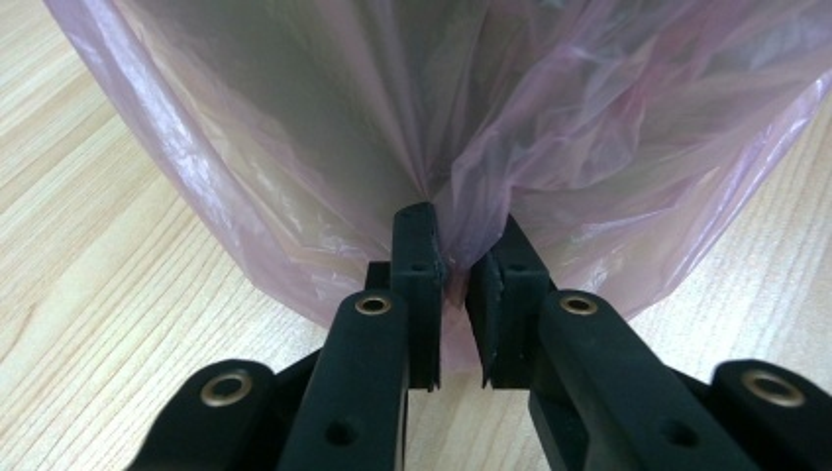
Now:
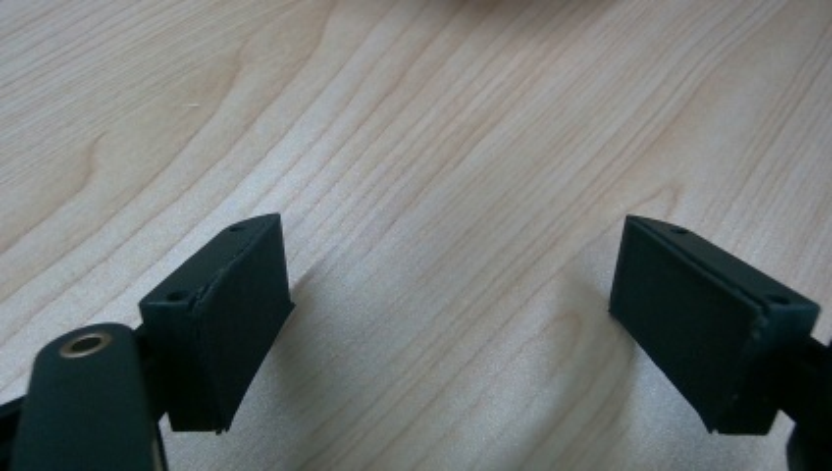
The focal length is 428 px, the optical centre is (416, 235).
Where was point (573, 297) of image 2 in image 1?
out of view
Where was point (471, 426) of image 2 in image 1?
out of view
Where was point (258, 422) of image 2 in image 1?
out of view
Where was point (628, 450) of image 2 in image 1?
out of view
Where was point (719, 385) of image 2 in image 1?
on the gripper
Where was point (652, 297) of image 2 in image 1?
on the gripper
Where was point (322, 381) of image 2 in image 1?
out of view
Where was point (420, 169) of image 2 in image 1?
out of view
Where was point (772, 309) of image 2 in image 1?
on the gripper
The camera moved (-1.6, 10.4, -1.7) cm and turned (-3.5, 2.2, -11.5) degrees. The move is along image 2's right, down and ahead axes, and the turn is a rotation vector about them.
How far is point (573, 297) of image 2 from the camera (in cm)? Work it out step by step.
Match in image 1: out of view, so can't triangulate
Depth ~ 10.5 cm
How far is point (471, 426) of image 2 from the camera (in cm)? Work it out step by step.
Match in image 1: out of view, so can't triangulate
Depth ~ 9.2 cm
